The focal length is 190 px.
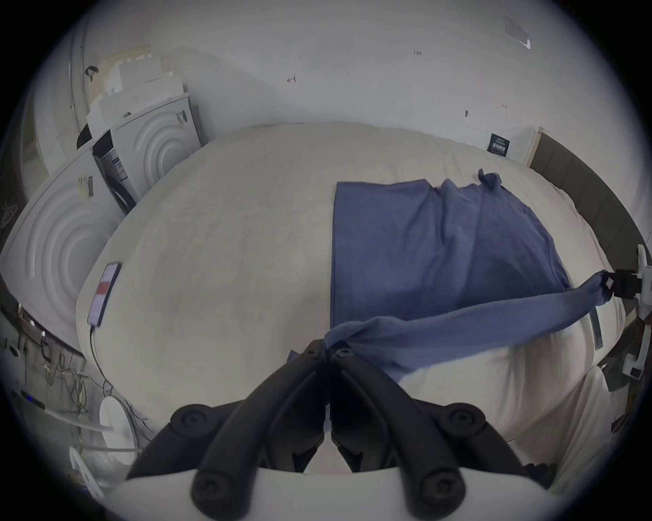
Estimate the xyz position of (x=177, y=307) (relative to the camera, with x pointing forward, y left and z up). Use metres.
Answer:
(0.230, 0.224, -0.070)

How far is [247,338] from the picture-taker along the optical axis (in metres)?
0.21

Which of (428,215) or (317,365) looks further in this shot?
(428,215)

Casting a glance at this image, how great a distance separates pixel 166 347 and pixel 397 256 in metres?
0.36

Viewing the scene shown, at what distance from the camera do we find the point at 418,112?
760mm

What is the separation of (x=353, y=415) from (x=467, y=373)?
0.20m

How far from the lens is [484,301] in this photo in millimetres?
214

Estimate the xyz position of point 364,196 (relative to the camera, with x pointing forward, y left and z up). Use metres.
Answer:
(0.353, -0.073, 0.125)

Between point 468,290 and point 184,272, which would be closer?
point 468,290

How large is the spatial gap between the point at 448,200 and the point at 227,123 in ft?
4.13

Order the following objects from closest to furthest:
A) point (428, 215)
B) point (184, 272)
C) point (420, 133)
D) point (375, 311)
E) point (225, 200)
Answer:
point (375, 311) < point (184, 272) < point (428, 215) < point (225, 200) < point (420, 133)

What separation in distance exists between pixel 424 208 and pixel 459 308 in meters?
0.20

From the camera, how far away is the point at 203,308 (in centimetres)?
23.0

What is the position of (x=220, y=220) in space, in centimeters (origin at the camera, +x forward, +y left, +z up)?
(33.9, 20.7, 8.0)

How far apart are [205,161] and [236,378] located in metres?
0.72

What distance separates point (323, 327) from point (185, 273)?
0.791 ft

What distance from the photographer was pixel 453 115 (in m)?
0.72

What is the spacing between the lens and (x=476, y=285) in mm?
230

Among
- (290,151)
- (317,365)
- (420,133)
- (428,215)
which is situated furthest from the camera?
(420,133)

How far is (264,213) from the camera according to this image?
34.2cm

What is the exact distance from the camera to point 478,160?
568 mm

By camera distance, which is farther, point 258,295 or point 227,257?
point 227,257

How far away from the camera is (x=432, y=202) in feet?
1.10
